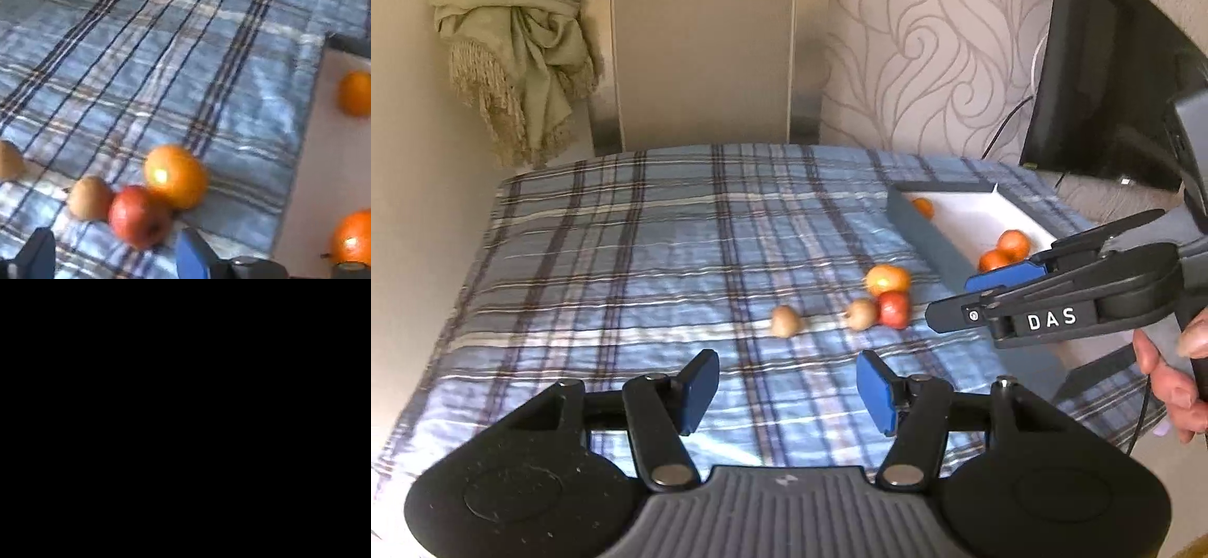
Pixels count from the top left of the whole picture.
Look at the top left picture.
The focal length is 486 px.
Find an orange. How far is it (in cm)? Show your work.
Location: (175, 177)
Edges: (148, 153), (202, 200)
Apparent size = √((202 − 148)² + (200 − 153)²) = 72 px
Real size ≈ 3.9 cm
Distance from the camera = focal length × real size ÷ apparent size = 486 × 3.9 ÷ 72 = 26.3 cm
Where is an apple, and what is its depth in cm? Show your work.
Location: (139, 216)
Edges: (113, 200), (166, 236)
Apparent size = √((166 − 113)² + (236 − 200)²) = 64 px
Real size ≈ 3.4 cm
Distance from the camera = focal length × real size ÷ apparent size = 486 × 3.4 ÷ 64 = 25.8 cm
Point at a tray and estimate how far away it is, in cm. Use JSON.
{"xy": [304, 190], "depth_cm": 26.6}
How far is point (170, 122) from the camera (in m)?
0.317
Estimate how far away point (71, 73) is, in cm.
36.0
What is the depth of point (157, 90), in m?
0.339
